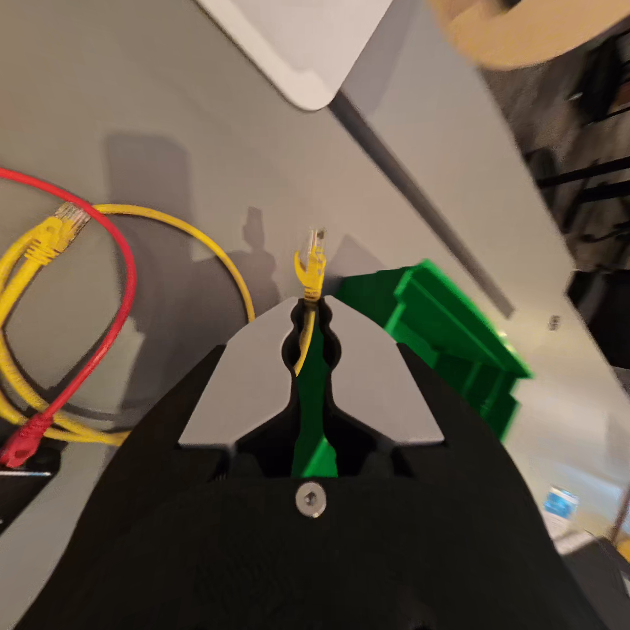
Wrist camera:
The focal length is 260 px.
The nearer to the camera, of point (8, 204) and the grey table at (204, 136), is point (8, 204).
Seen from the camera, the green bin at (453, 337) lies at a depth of 280 millimetres.
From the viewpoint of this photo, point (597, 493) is 887 millimetres away.
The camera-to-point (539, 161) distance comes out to 1454 millimetres.
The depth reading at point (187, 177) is 194 millimetres.
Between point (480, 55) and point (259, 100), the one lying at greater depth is point (259, 100).
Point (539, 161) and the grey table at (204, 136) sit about 1957 millimetres from each other.
